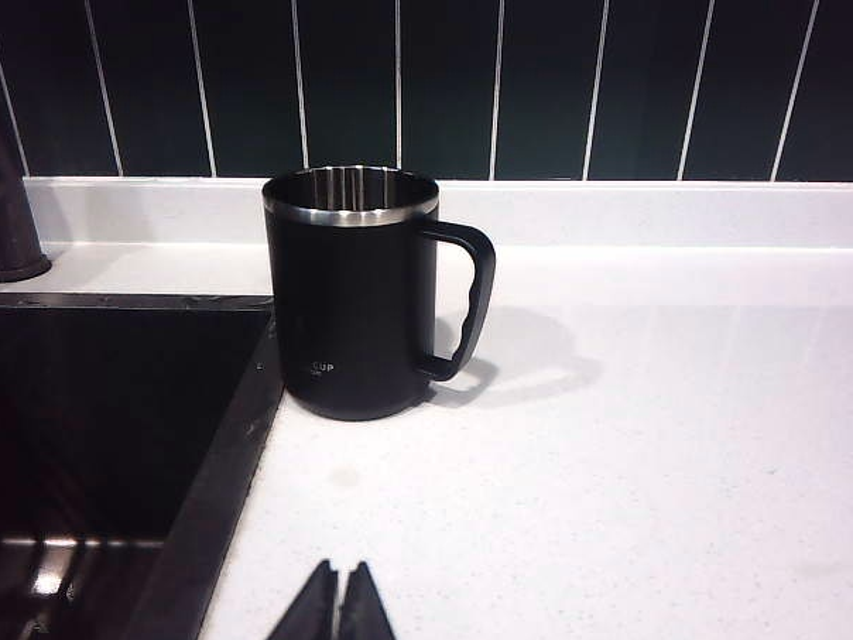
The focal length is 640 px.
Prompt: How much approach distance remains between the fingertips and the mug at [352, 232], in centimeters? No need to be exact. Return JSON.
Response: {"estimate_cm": 19}

